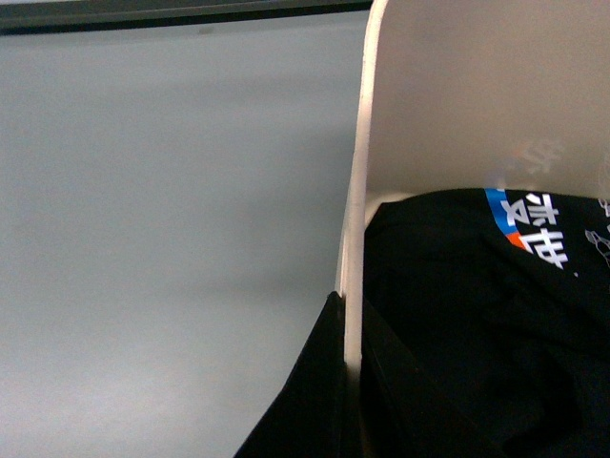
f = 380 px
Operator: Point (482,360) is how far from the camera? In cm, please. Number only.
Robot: 26.5
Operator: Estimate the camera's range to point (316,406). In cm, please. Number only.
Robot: 6.2
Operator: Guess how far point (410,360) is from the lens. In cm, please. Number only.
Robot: 7.3
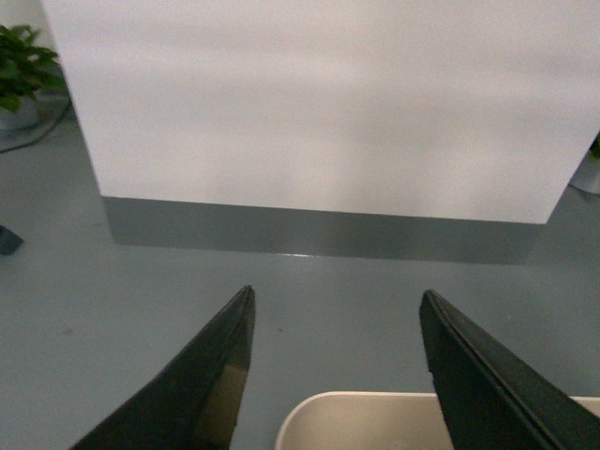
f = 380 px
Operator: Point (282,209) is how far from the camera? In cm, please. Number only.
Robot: 75.3
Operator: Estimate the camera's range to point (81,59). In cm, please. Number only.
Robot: 57.6
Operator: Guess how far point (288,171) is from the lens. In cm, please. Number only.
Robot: 68.4
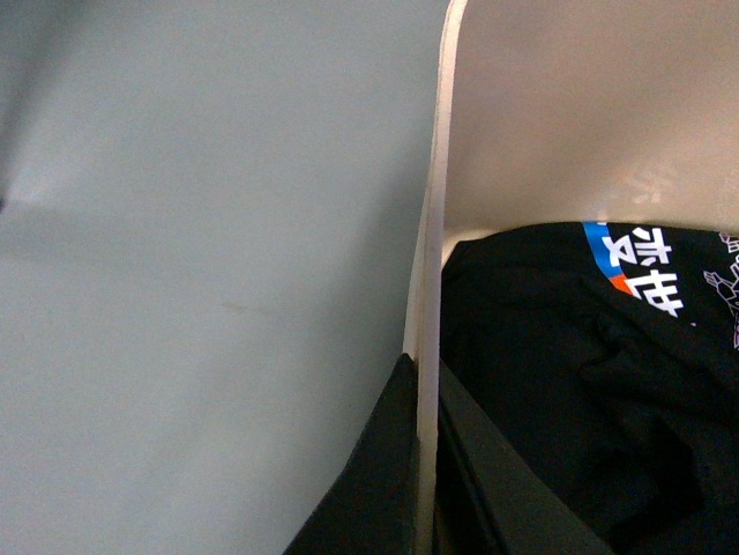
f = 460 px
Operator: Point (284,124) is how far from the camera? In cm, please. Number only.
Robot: 40.1
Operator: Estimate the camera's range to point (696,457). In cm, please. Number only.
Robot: 24.3
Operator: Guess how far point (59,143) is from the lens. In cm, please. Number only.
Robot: 40.0
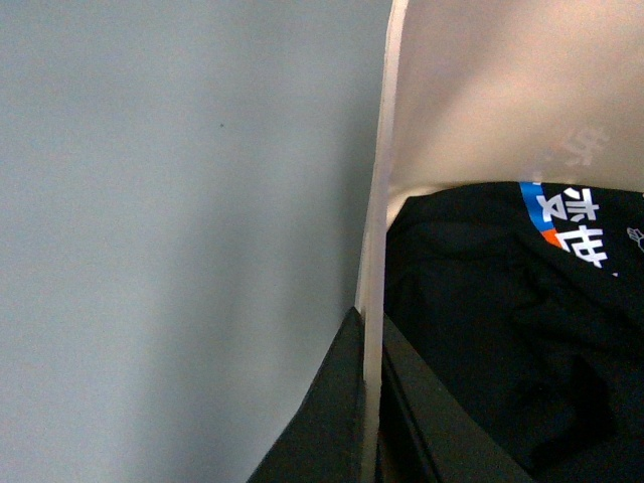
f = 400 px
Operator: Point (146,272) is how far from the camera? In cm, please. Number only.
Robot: 34.9
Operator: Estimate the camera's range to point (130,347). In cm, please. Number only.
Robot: 33.5
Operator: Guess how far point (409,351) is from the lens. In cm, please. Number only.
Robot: 8.0
